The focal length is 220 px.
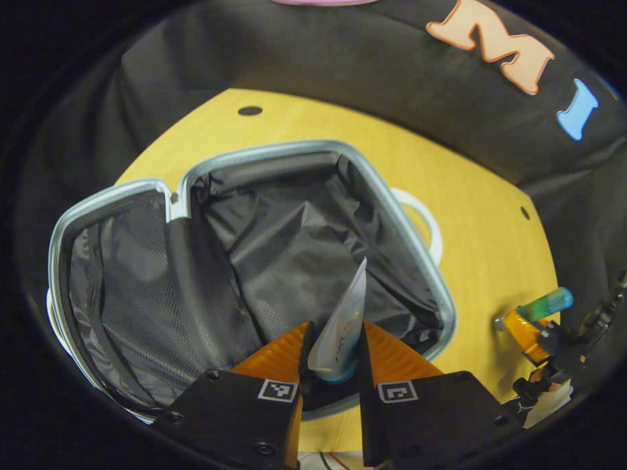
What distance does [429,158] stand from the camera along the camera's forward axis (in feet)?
1.501

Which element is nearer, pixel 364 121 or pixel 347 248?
pixel 347 248

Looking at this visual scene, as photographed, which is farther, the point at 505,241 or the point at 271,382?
the point at 505,241

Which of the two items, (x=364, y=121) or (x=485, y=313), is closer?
(x=485, y=313)

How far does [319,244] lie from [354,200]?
0.091 metres

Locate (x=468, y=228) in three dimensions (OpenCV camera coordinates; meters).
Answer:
(0.320, -0.016, 0.370)

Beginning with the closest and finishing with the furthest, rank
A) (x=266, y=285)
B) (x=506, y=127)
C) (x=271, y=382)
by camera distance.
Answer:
1. (x=271, y=382)
2. (x=266, y=285)
3. (x=506, y=127)

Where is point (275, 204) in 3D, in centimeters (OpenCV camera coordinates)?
(-5.0, -4.5, 27.8)

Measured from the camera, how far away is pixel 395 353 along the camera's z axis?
8.8 cm

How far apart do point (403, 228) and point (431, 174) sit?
28.8 cm

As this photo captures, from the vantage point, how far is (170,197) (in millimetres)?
177

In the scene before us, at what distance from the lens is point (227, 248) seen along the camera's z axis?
0.237m

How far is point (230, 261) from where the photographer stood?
231 mm

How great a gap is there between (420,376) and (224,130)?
1.583 feet

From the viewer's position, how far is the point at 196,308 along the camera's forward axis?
0.470 ft

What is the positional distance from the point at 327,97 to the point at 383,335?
57.6cm

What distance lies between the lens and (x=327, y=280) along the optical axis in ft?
0.808

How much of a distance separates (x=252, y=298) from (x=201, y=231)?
0.094m

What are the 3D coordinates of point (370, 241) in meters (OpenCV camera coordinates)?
(0.075, 0.010, 0.282)

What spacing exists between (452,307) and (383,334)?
136 mm

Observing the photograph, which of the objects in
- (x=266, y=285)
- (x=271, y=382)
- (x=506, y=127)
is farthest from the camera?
(x=506, y=127)

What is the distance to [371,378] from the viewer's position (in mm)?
69

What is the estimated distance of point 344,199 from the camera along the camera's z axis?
311 millimetres
